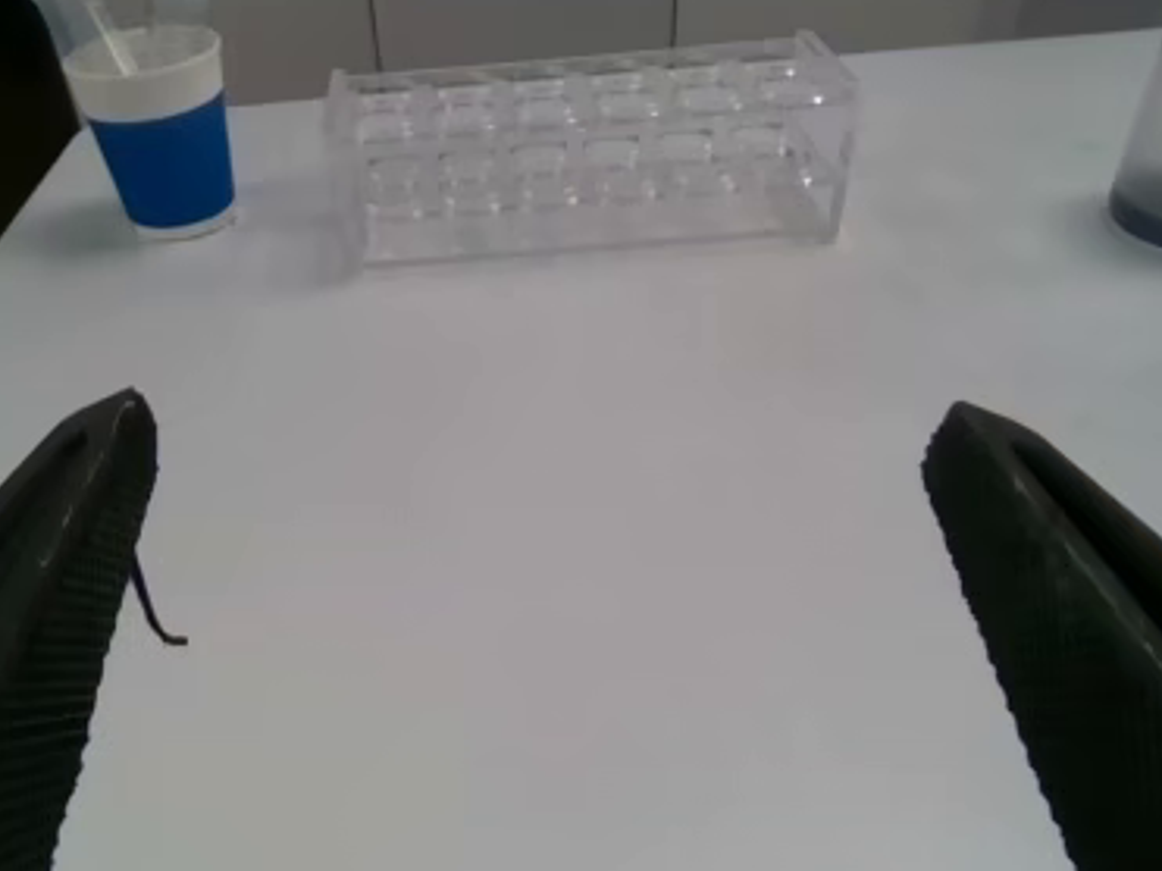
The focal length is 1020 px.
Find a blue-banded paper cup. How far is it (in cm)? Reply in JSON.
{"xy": [155, 111], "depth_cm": 49.0}
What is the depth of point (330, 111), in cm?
47.7
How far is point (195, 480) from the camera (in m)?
0.388
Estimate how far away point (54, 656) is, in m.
0.087
